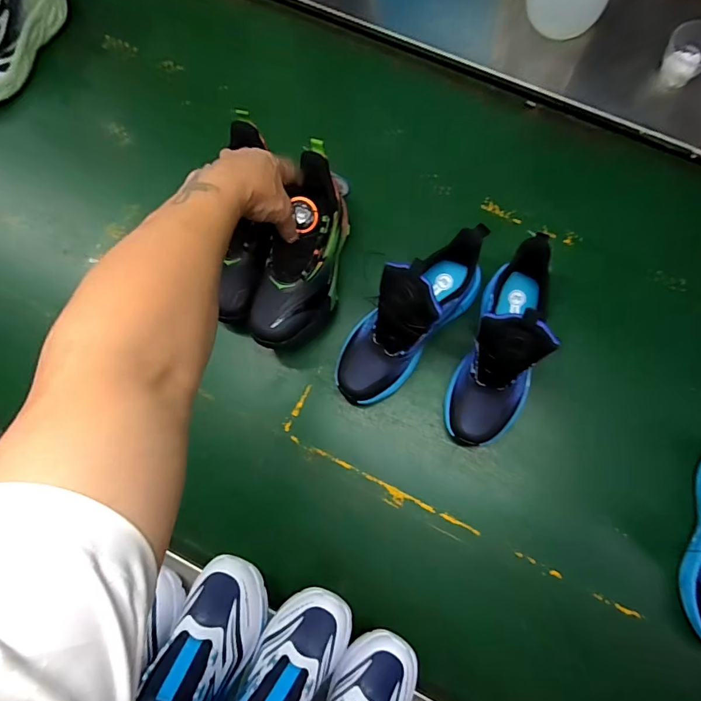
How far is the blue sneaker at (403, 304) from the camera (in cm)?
52.1
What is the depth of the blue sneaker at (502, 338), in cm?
50.7
